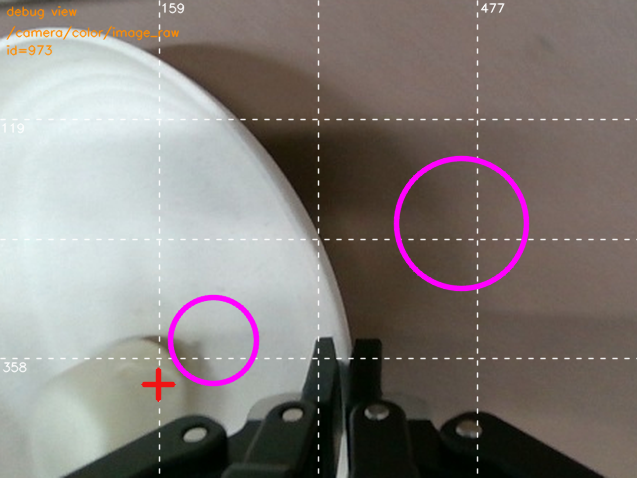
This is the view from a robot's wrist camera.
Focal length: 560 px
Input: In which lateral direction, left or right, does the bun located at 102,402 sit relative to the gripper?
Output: Left.
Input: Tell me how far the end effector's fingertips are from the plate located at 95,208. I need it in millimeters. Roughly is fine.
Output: Approx. 106 mm.
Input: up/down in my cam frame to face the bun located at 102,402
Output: Down.
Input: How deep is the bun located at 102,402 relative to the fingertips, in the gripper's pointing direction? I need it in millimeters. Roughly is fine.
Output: Approx. 18 mm.
